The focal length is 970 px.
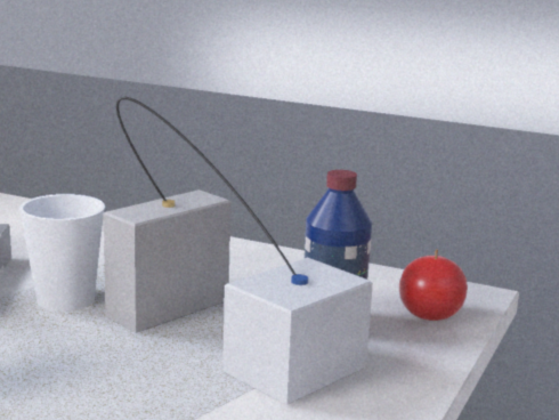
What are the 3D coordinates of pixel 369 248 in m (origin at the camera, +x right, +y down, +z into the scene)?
(0.091, 0.039, 0.980)

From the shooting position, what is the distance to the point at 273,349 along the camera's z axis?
84.2 centimetres

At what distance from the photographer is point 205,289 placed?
1.029 meters

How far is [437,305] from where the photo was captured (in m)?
1.001

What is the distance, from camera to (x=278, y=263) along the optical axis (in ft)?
3.874

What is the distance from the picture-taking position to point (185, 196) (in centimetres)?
102.8

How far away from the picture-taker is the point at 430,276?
3.289 ft

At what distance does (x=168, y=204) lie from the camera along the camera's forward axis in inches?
38.93

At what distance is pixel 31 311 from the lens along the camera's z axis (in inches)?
39.94

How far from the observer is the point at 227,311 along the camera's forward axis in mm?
876
